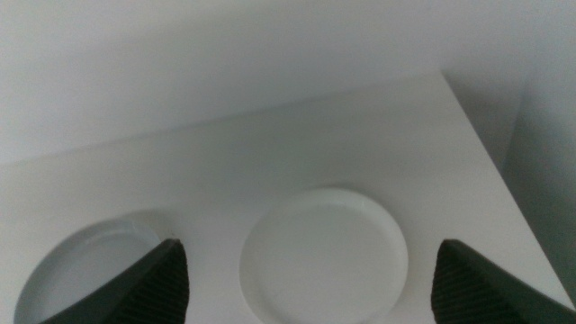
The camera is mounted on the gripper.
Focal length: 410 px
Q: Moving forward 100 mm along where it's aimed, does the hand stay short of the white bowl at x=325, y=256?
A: Yes.
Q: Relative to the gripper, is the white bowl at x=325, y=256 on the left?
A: No.
